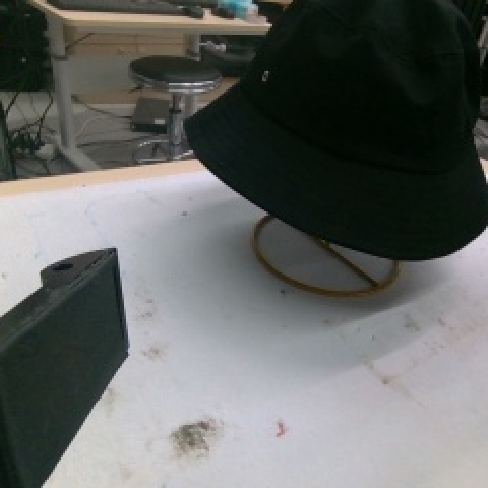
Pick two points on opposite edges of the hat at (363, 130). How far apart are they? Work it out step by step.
Actual span ≈ 23.2 cm
Opposite edges: (186, 130), (470, 130)
Apparent span = 470 - 186 = 284 px
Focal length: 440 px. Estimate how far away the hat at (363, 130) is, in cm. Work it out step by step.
Depth = focal length · actual span / apparent span = 440 · 23.2 / 284 = 35.9 cm
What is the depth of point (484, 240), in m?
0.541
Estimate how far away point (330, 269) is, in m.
0.439
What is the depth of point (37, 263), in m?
0.380
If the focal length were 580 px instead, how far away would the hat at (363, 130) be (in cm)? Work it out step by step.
Depth = focal length · actual span / apparent span = 580 · 23.2 / 284 = 47.4 cm
